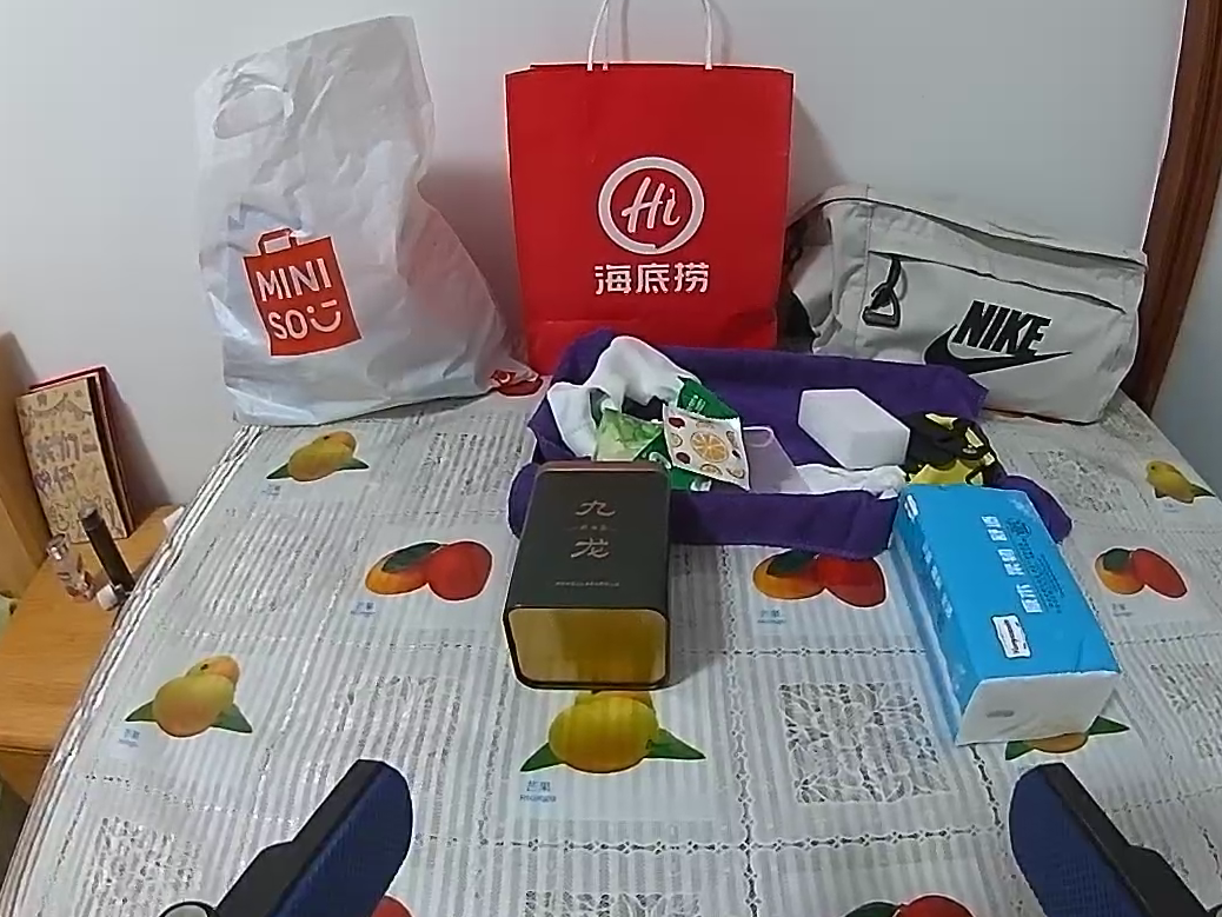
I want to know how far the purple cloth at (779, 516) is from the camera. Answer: 45.4 centimetres
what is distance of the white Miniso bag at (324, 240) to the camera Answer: 42.8 centimetres
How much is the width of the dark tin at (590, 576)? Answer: 7.8 centimetres
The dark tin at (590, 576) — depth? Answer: 35.0 centimetres
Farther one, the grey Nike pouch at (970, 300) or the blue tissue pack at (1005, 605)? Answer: the grey Nike pouch
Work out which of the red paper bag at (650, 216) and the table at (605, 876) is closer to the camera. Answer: the table
